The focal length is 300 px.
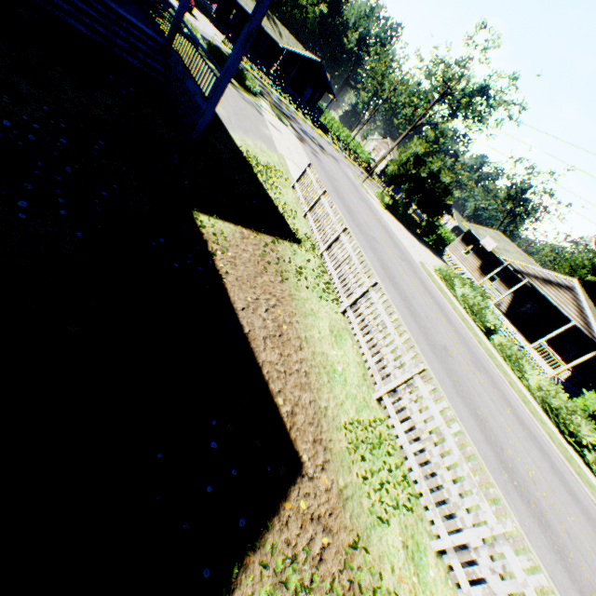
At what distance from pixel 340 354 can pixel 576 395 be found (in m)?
34.8

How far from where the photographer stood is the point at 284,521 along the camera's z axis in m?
3.44

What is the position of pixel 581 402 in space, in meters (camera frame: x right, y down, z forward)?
(20.49, 7.57, 21.53)

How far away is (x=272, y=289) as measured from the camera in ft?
21.6

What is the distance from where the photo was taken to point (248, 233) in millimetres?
7605

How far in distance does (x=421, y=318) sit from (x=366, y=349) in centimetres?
711

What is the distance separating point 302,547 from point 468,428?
718 cm

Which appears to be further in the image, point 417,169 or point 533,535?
point 417,169

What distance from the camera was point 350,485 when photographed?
4410mm

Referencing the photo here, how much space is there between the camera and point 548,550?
696cm

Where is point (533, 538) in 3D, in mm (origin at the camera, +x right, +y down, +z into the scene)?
(5416, 5544, 6863)

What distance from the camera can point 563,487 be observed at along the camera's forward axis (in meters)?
10.5

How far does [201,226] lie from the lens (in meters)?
6.32

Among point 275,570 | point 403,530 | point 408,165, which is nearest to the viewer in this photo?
point 275,570

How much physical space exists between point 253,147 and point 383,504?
13.8 meters

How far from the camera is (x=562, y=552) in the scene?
7336 millimetres

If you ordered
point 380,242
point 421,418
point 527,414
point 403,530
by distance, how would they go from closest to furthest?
point 403,530 → point 421,418 → point 527,414 → point 380,242

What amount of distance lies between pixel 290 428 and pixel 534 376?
63.4ft

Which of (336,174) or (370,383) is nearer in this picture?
(370,383)

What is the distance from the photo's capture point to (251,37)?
792cm

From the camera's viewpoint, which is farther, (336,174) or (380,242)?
(336,174)

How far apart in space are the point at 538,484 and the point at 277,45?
60.6 m

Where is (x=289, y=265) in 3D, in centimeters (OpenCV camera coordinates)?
(-23, -85, 791)
